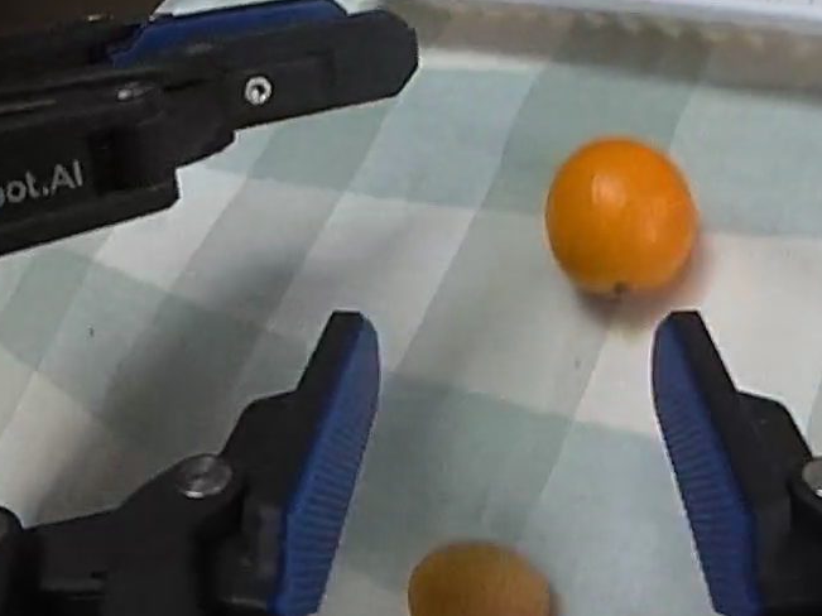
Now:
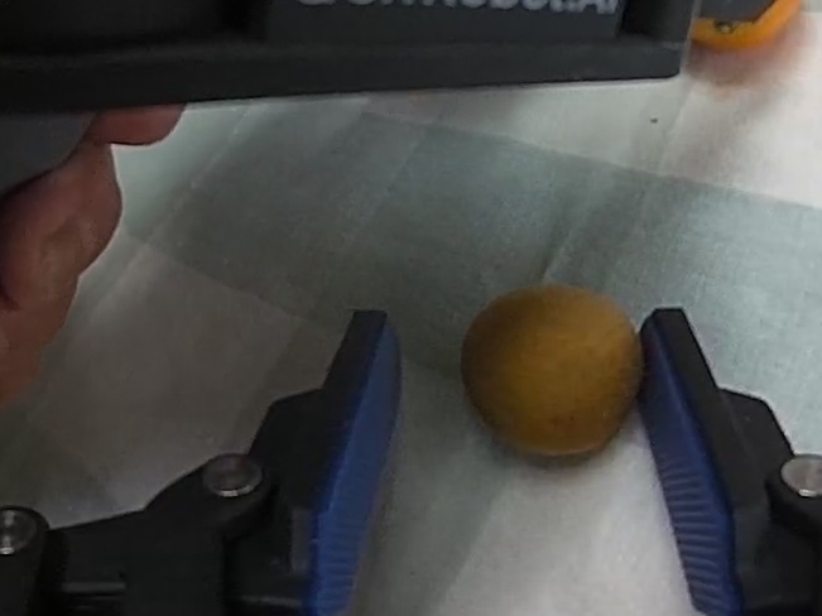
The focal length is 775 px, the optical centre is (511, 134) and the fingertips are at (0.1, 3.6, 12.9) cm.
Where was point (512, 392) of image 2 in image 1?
out of view
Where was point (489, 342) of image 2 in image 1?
[428, 586]
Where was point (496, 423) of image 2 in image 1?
out of view
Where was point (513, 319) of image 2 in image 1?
[448, 568]
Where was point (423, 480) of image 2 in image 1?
out of view
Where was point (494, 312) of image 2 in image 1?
[432, 561]
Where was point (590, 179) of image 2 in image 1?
[520, 424]
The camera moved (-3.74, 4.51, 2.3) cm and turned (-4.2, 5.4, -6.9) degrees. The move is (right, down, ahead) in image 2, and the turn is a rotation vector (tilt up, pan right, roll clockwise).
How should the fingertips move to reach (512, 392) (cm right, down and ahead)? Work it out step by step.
In image 1: out of view, so can't triangulate
Depth ~ 10.7 cm
Right of the camera = (x - centre x) * depth / focal length = (512 - 511) * 10.7 / 775 = 0.0 cm
Down from the camera = (y - centre y) * depth / focal length = (392 - 134) * 10.7 / 775 = 3.6 cm
Offset = (right, down, depth) - fingertips = (0.0, 3.6, 10.7) - (0.1, 3.6, 12.9) = (-0.1, 0.0, -2.2) cm
Between the fingers? yes
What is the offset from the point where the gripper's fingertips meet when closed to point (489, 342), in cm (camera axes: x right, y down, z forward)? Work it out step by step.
In image 1: (428, 586)
Lens distortion: too large to triangulate
Depth ~ 11.2 cm
Right of the camera = (x - centre x) * depth / focal length = (489 - 511) * 11.2 / 775 = -0.3 cm
Down from the camera = (y - centre y) * depth / focal length = (342 - 134) * 11.2 / 775 = 3.0 cm
Offset = (right, down, depth) - fingertips = (-0.3, 3.0, 11.2) - (0.1, 3.6, 12.9) = (-0.4, -0.6, -1.7) cm
Between the fingers? yes
